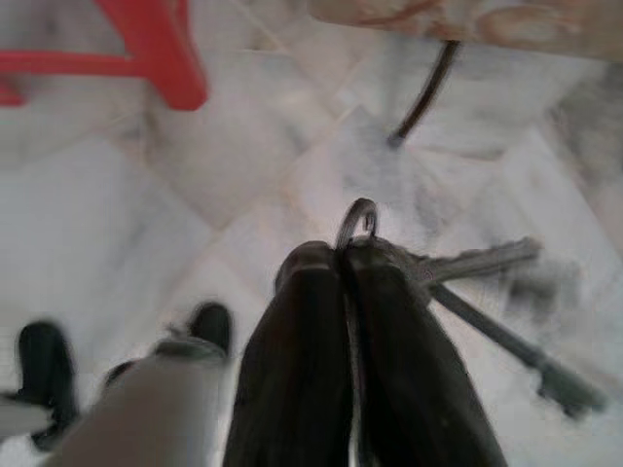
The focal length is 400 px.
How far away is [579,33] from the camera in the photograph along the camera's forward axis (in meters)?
0.442

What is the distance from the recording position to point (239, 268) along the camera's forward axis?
0.650 meters

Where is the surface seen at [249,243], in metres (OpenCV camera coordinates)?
(-0.097, 0.025, 0.655)

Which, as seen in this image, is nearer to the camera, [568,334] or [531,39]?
[531,39]

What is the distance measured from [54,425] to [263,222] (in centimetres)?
42.4

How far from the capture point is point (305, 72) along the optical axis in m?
0.690

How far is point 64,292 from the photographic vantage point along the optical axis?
616 millimetres

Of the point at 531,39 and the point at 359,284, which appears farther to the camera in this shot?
the point at 531,39

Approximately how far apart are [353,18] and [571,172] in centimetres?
61.8

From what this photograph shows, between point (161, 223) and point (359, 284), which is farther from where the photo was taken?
point (161, 223)

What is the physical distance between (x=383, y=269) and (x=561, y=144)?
0.909 meters

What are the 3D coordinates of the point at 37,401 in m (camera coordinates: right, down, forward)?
(-0.389, 0.249, 0.564)

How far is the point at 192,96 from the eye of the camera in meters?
0.628

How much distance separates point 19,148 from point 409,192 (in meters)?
0.649

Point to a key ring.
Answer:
(356, 221)

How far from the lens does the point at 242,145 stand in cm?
66.7

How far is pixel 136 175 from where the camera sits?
0.642 metres

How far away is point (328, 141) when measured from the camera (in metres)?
0.686
